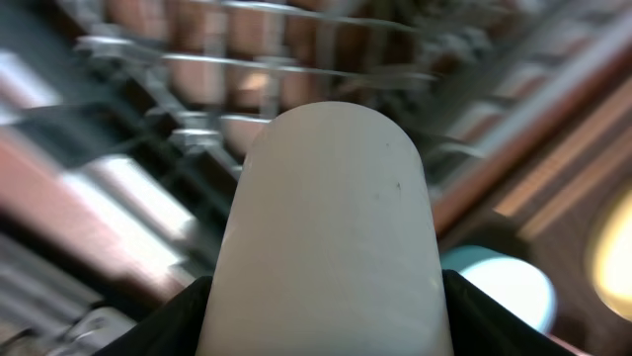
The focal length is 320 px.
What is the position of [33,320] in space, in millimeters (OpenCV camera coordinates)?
(-214, 107, 239)

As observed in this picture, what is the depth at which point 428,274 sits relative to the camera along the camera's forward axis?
78 millimetres

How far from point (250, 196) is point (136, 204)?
115 millimetres

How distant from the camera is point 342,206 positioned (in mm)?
77

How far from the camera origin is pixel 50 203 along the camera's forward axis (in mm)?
241

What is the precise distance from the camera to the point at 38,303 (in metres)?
0.238

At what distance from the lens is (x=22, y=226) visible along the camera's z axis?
0.795 ft

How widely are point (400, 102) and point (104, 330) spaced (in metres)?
0.294

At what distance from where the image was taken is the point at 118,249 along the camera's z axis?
260 mm

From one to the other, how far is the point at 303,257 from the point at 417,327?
0.092 feet

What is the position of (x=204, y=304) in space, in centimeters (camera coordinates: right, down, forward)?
(-3.1, 3.4, 8.8)

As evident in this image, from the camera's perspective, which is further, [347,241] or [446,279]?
[446,279]

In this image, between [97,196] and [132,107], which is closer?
[97,196]

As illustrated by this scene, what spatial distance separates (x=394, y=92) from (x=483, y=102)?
6.5 centimetres

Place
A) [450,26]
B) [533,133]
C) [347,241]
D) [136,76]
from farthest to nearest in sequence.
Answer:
[533,133], [450,26], [136,76], [347,241]

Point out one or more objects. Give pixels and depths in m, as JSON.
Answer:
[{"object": "cup", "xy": [331, 227], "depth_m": 0.074}]

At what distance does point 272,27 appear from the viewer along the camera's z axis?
0.724ft

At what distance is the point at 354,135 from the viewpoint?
9.2 centimetres
